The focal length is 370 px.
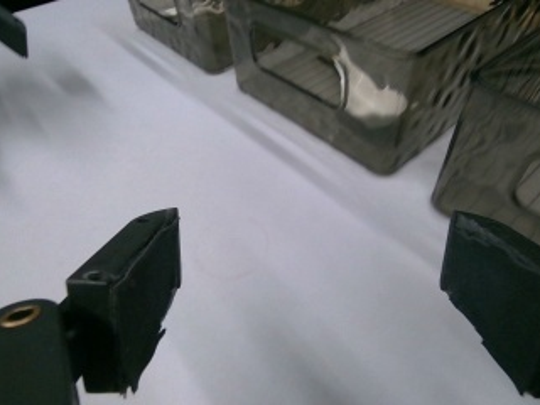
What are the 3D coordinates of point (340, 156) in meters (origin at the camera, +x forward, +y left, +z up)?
(0.228, -0.044, 0.029)

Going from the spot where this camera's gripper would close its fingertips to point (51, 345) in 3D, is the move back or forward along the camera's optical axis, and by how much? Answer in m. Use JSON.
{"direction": "back", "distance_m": 0.058}

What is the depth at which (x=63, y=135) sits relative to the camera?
270mm

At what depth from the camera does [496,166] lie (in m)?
0.155

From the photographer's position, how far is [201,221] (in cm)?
20.5

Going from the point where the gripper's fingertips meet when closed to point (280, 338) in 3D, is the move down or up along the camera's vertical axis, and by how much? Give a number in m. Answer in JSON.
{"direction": "down", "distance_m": 0.050}

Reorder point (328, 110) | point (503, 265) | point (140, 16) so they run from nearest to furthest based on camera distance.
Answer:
1. point (503, 265)
2. point (328, 110)
3. point (140, 16)

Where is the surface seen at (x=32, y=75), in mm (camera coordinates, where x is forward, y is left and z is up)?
(335, 217, 117)

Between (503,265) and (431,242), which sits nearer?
(503,265)

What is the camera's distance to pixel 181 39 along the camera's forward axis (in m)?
0.315

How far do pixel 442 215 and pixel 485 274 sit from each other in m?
0.120

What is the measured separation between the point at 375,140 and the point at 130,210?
0.146 meters

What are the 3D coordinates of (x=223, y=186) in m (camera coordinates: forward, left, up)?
(0.221, 0.028, 0.010)

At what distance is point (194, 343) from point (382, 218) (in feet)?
0.368

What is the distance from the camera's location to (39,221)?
0.706 ft

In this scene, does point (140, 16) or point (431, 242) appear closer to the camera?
point (431, 242)

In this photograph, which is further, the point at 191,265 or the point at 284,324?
the point at 191,265

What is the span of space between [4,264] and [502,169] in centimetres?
25.1

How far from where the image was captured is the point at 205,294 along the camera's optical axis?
175mm

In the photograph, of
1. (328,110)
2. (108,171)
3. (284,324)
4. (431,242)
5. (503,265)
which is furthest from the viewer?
(108,171)

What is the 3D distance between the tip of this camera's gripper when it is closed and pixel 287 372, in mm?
69

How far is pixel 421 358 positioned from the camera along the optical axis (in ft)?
0.482

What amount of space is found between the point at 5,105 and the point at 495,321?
368 millimetres

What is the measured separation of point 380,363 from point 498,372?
45mm

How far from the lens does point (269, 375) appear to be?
5.79 inches

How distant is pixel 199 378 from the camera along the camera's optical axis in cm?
15.0

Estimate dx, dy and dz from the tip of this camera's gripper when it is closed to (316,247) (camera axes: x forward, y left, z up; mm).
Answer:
(74, -13, -14)
